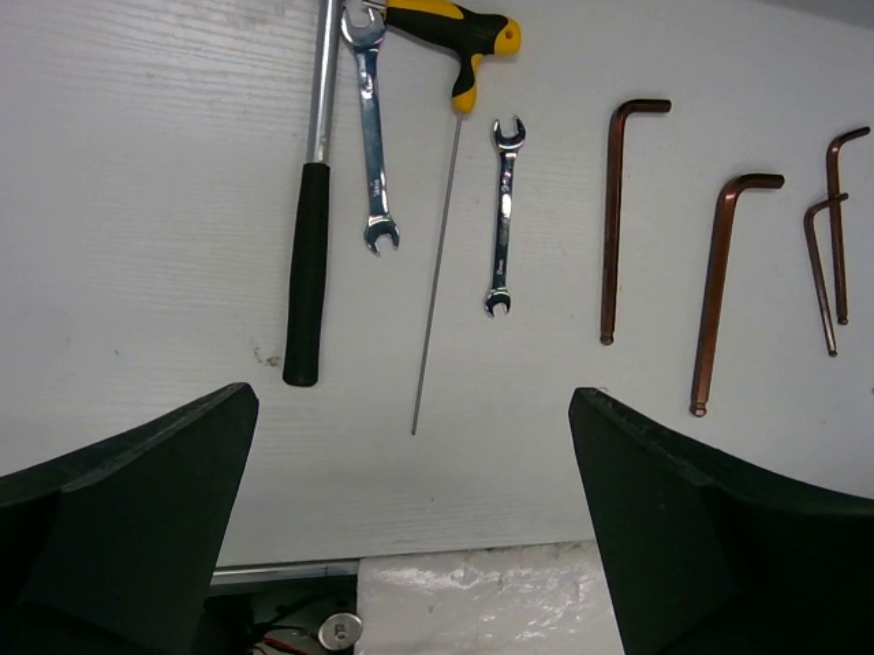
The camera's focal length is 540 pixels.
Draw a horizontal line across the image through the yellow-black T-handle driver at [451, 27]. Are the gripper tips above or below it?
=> below
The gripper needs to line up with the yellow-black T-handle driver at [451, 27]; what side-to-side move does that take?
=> right 1.5cm
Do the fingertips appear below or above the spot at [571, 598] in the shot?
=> above
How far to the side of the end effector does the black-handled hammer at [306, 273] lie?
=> left 6.5cm
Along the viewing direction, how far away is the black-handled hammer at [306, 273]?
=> ~29.9cm
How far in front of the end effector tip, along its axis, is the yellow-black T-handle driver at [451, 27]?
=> ~23.0cm
